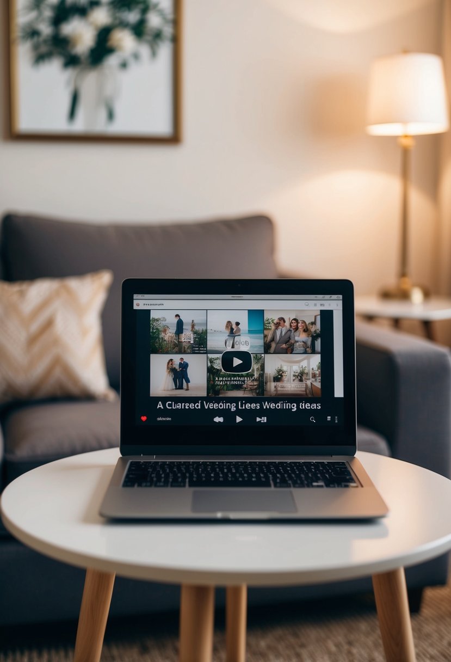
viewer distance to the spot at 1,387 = 201 cm
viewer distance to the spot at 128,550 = 114 cm
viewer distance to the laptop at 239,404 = 137 cm
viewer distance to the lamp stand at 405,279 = 258 cm
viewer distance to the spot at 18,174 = 251 cm
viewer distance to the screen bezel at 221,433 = 137 cm
